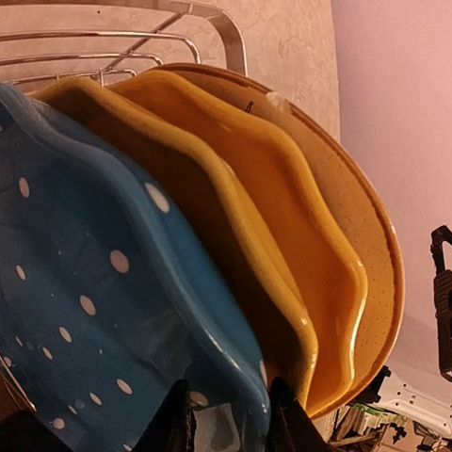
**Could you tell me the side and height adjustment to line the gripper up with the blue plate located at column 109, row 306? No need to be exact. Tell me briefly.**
Approximately 0.04 metres left and 0.02 metres up.

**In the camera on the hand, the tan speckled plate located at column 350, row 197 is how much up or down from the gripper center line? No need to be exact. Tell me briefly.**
You need 0.05 metres up.

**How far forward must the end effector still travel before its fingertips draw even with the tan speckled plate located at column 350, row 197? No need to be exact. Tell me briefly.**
Approx. 0.04 metres.

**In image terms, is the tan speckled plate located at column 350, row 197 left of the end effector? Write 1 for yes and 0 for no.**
0

